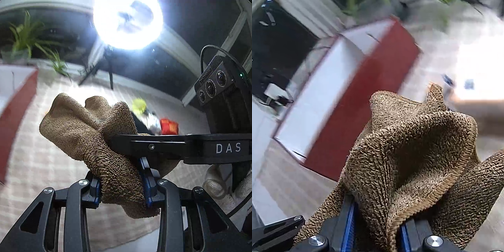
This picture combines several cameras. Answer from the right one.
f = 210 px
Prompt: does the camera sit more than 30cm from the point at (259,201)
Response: yes

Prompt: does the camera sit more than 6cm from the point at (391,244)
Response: yes

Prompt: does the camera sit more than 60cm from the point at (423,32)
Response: no

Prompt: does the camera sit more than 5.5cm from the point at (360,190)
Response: yes

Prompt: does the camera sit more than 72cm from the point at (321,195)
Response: no

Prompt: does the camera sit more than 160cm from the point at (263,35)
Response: no

